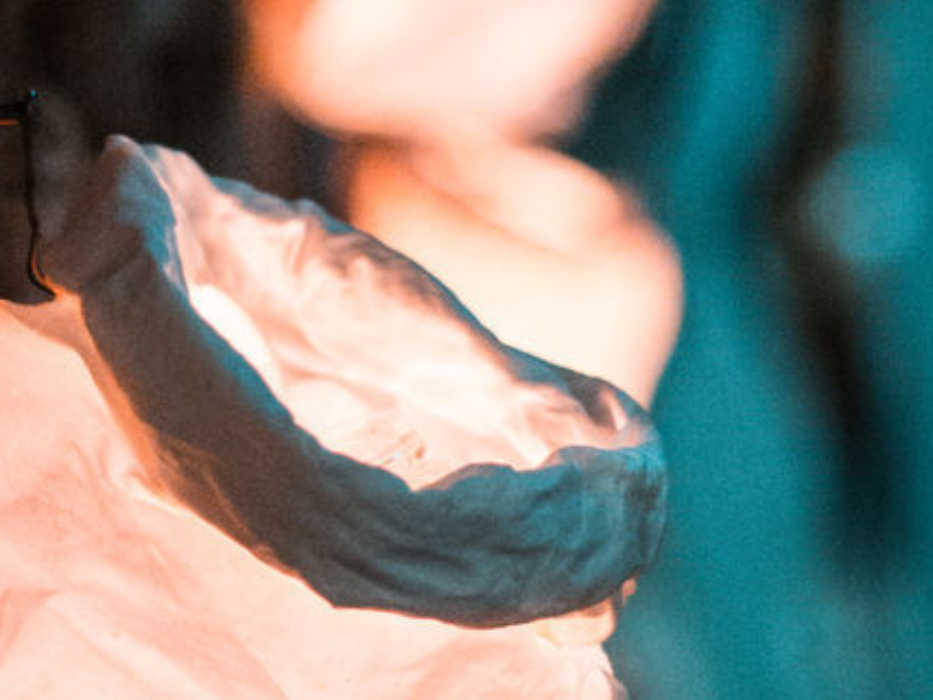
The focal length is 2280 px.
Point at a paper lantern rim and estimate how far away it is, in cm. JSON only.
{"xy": [320, 484], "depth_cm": 35.8}
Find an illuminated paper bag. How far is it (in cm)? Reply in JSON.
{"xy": [261, 589], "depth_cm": 39.6}
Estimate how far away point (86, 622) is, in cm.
40.2
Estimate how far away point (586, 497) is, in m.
0.38
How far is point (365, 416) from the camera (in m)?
0.42
